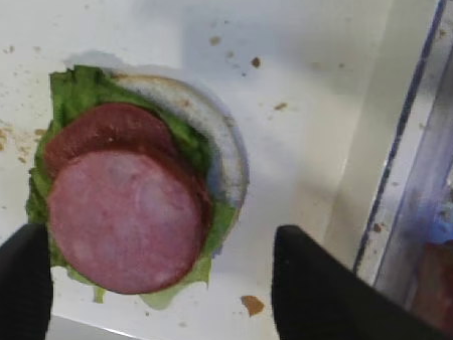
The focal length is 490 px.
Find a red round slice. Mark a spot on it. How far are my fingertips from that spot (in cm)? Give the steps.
Where the fingertips would meet: pixel (161, 263), depth ~ 11.9 cm
Red round slice: pixel (127, 225), depth ~ 19.2 cm
Forward = object depth - fingertip depth = 19.2 - 11.9 = 7.3 cm
Right of the fingertips ~ -1.4 cm
Down from the fingertips ~ 0.5 cm
Straight-line distance = sqrt(forward**2 + right**2 + down**2) = sqrt(7.3**2 + (-1.4)**2 + 0.5**2) = 7.4 cm
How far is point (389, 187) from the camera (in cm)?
21.4
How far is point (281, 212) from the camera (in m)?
0.22
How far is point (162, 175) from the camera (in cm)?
18.5
